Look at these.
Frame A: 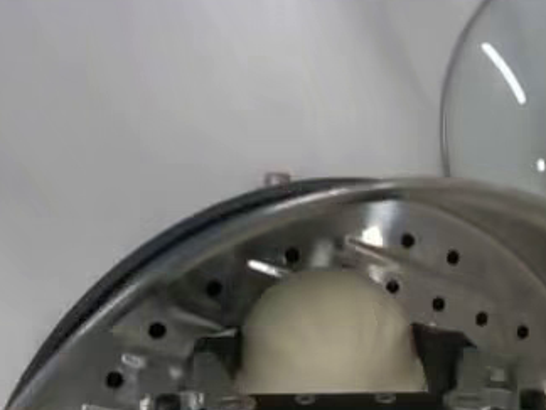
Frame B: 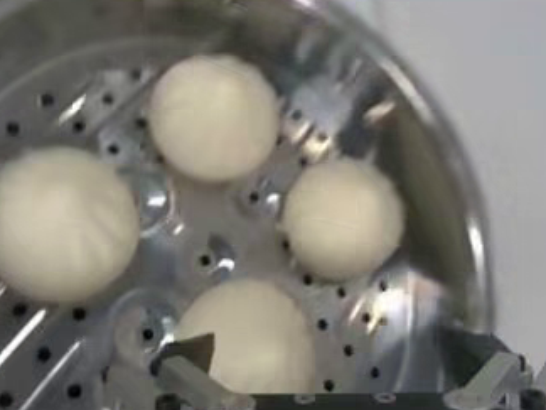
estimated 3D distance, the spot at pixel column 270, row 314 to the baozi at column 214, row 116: 0.114 m
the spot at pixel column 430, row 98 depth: 0.330 m
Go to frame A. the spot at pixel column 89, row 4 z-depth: 0.365 m
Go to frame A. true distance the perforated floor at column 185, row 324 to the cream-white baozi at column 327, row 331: 0.058 m
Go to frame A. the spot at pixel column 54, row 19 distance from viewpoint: 0.360 m
